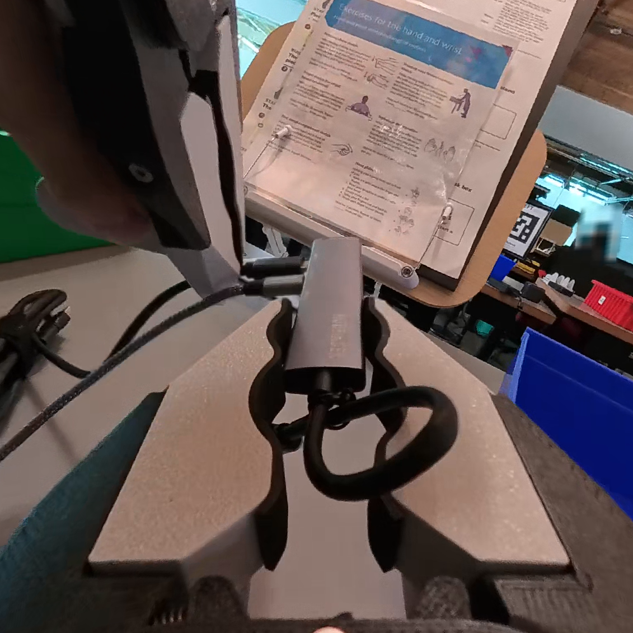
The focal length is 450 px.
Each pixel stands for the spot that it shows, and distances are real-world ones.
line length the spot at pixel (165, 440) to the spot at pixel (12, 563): 27 mm
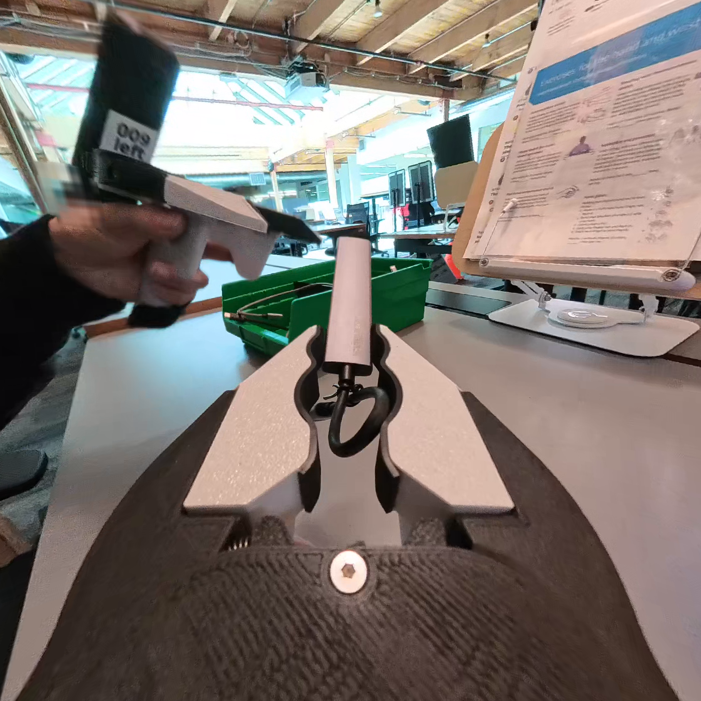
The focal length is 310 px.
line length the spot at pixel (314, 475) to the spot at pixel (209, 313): 747 mm
